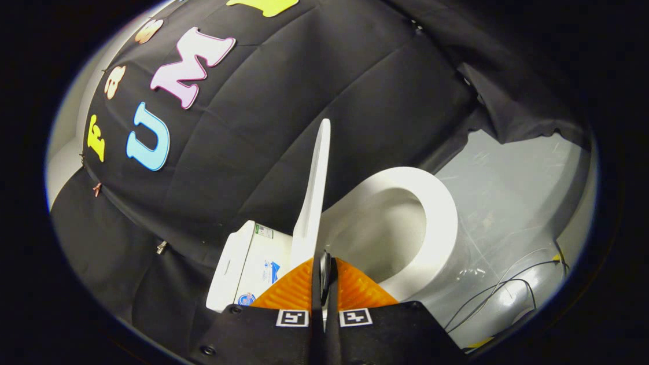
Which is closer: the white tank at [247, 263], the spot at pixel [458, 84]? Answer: The white tank at [247, 263] is closest.
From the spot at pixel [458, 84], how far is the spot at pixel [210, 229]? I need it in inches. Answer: Just about 59.6 in.
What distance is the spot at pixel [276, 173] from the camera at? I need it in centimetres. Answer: It's roughly 75.2 cm from the lens.
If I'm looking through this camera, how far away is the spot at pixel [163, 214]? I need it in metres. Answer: It's roughly 0.792 m from the lens.
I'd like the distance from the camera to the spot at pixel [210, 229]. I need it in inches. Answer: Maybe 34.8 in.
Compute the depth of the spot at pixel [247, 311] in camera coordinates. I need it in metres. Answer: I'd estimate 0.063 m.
